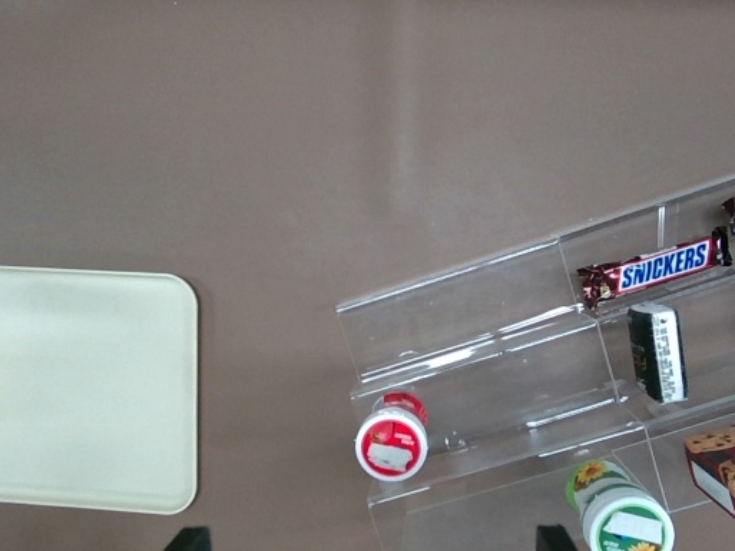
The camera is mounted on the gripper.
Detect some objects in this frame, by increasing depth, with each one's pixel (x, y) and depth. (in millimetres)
- white red-capped bottle: [391, 444], 404 mm
- small black box: [656, 348], 436 mm
- Snickers candy bar: [601, 281], 490 mm

